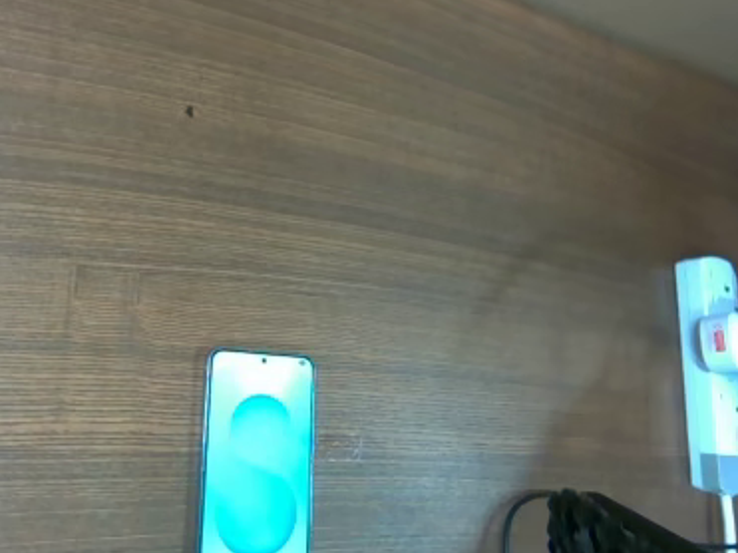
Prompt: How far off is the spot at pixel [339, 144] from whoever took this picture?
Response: 45.8 cm

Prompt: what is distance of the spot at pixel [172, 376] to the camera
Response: 36.1 cm

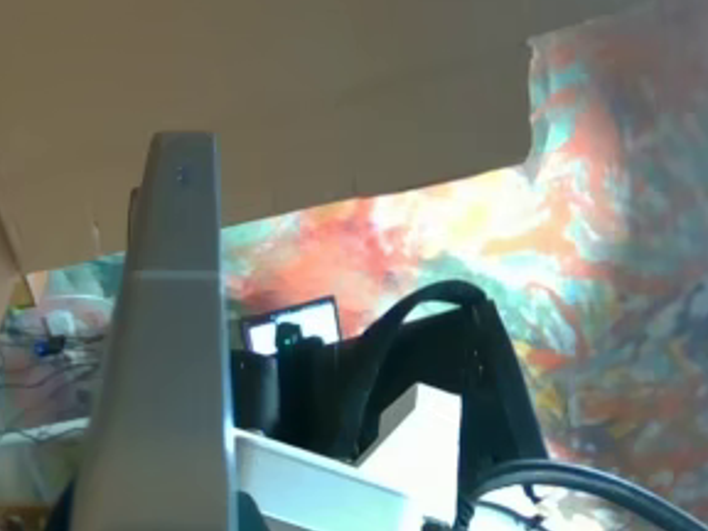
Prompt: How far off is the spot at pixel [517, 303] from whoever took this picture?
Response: 280.5 cm

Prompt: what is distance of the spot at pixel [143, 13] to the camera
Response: 81.9 cm

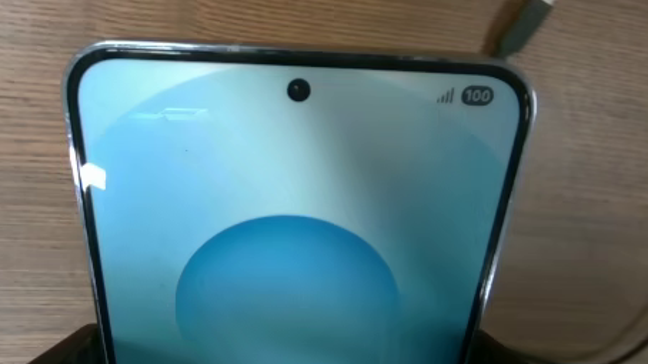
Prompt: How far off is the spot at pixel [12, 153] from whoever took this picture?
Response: 18.2 cm

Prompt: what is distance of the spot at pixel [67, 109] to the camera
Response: 6.6 cm

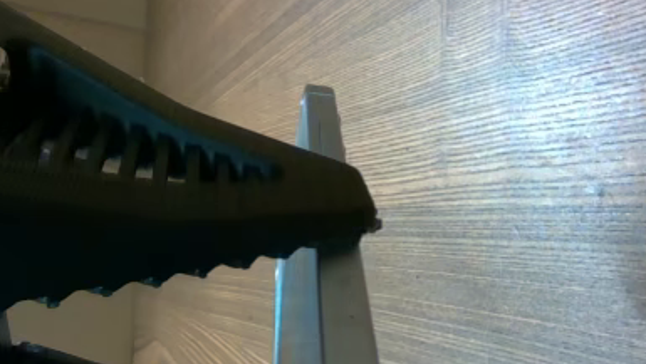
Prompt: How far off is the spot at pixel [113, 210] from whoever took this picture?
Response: 6.3 cm

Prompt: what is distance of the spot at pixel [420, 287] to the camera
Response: 27.2 cm

